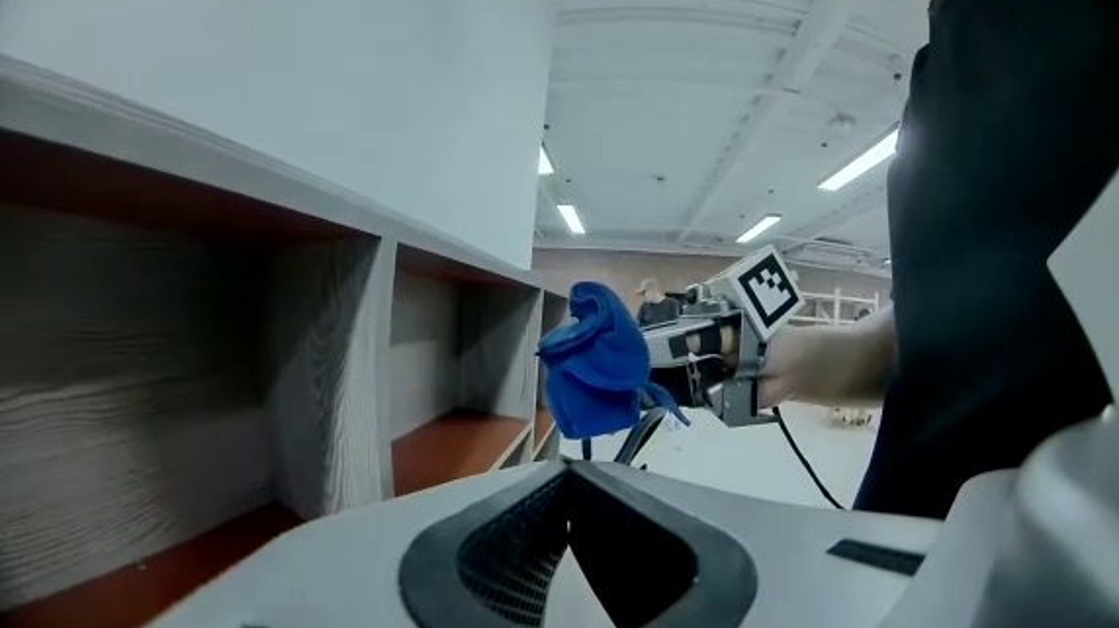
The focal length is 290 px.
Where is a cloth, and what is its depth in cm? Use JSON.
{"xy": [593, 366], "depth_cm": 23.8}
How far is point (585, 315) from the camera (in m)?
0.262
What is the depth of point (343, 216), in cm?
10.9
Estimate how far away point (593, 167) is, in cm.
301.1
